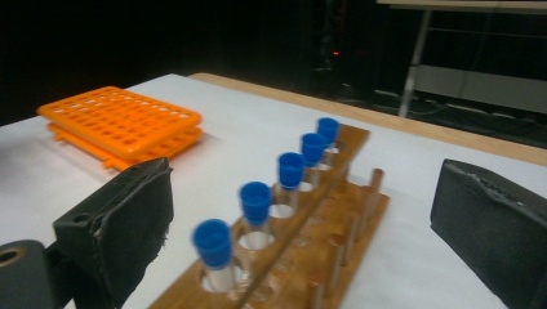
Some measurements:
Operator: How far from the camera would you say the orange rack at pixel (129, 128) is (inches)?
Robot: 14.6 in.
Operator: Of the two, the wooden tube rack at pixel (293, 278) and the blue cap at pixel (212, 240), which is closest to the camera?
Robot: The blue cap.
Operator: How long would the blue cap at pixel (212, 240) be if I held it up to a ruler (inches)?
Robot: 0.9 in.
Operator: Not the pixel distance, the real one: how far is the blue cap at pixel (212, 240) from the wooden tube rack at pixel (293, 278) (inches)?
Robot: 4.8 in.
